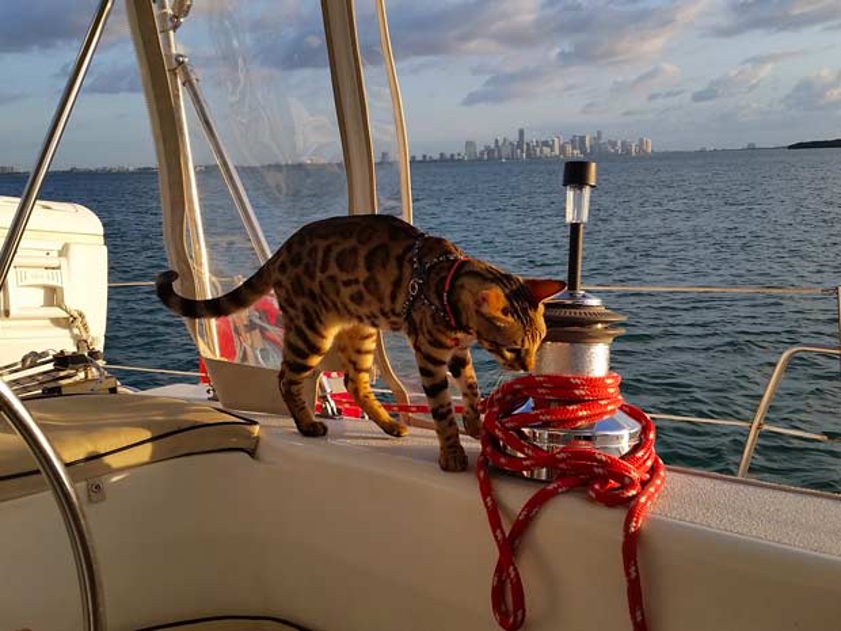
<question>How far from the camera would you say the bengal cat at [388, 296] is?</question>
<answer>4.8 ft</answer>
